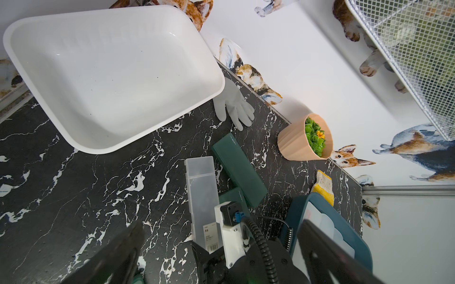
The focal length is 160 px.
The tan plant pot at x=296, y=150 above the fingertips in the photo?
yes
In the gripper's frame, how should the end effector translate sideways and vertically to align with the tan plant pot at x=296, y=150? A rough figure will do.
right by 9 inches, then down by 6 inches
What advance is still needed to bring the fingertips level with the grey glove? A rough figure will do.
around 16 inches
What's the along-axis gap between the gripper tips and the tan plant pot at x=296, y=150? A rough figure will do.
around 14 inches
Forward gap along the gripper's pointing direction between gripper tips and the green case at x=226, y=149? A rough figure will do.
around 12 inches
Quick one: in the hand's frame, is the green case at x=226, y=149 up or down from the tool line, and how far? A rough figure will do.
down by 5 inches
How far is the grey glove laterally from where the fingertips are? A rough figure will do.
1 inch right
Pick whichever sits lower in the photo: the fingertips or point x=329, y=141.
the fingertips
